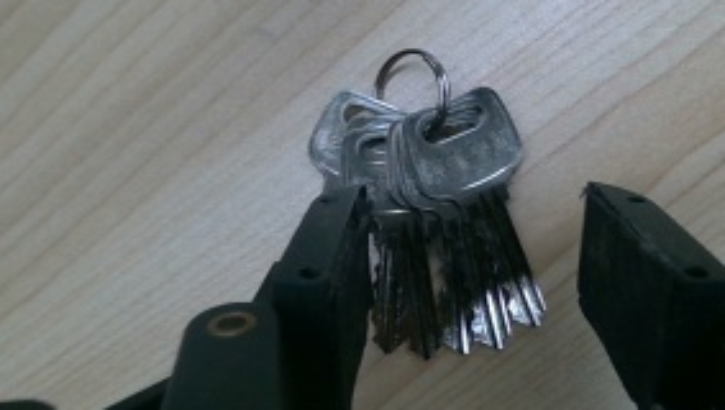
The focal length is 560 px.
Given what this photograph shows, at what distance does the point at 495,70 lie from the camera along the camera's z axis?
0.122m

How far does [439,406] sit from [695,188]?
74 millimetres

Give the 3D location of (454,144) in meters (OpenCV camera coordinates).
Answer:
(0.021, -0.013, 0.121)

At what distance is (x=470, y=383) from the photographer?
12.2 cm

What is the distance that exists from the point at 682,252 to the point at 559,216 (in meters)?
0.049

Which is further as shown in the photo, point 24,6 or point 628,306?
point 24,6

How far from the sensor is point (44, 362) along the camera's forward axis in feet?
0.472

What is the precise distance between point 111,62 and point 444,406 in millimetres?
113

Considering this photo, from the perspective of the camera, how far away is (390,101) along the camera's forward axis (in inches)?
4.97

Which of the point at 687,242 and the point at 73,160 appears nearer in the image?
the point at 687,242

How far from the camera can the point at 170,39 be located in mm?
138

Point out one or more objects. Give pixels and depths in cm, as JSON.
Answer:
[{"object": "wooden table", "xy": [78, 83], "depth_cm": 14.3}]

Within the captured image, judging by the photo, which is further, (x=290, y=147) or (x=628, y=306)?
(x=290, y=147)

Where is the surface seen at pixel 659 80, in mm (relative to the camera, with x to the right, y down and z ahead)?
(65, -27, 114)

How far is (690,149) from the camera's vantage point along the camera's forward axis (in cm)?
11.3

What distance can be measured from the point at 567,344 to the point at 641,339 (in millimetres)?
46

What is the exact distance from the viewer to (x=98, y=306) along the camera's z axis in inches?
5.55

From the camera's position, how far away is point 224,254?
5.29 inches
